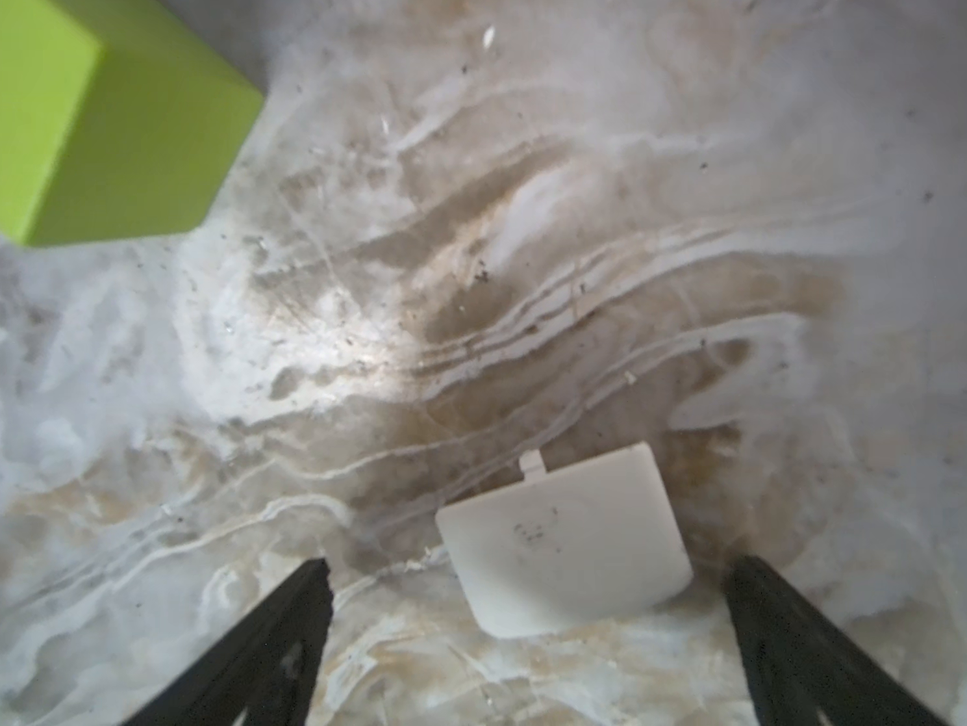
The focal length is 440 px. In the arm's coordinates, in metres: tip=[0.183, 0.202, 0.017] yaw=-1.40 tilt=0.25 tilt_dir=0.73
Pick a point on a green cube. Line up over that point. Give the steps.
Green cube: at (85, 117)
Spot straight below the gripper: (527, 579)
Gap right in the image ~ -0.053 m
Gap up in the image ~ 0.083 m
Image right, in the arm's axes = (cos(yaw), sin(yaw)) = (cos(-1.40), sin(-1.40)) = (0.170, -0.985)
Image up, in the arm's axes = (-sin(yaw), cos(yaw)) = (0.985, 0.170)
Move = gap right * image right + gap up * image up = -0.053 * (0.170, -0.985) + 0.083 * (0.985, 0.170) = (0.073, 0.066) m
New position = tip + move = (0.183, 0.202) + (0.073, 0.066) = (0.256, 0.268) m
Length of the move = sqrt(0.073**2 + 0.066**2) = 0.098 m
Lined up before moving (within 0.02 m)? 0.098 >= 0.02, so no
